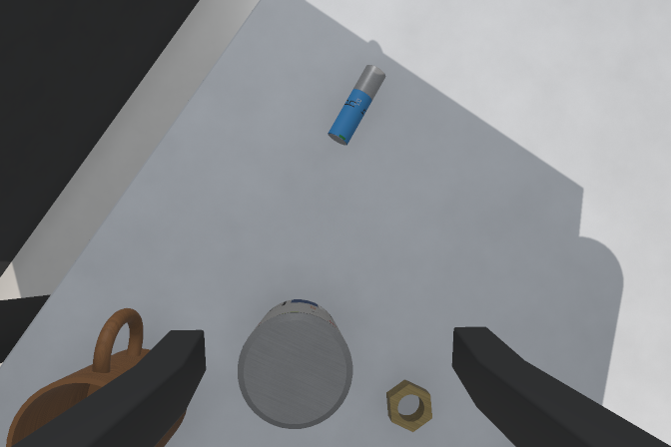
1. Could you estimate how far the can seen at x=295, y=366 is from the fingertips of the gripper?
(A) 146 millimetres
(B) 244 millimetres
(C) 88 millimetres
(D) 406 millimetres
(A) 146 millimetres
2. In the photo, does the battery seen at x=356, y=105 appear to the left of the hand?
(A) Yes
(B) No
(B) No
3. Right or left: which way to slide the gripper toward the spot at x=412, y=92?
(A) left
(B) right
(B) right
4. Do I correct left or right to get aligned with the nut seen at x=413, y=418?
(A) right
(B) left
(A) right
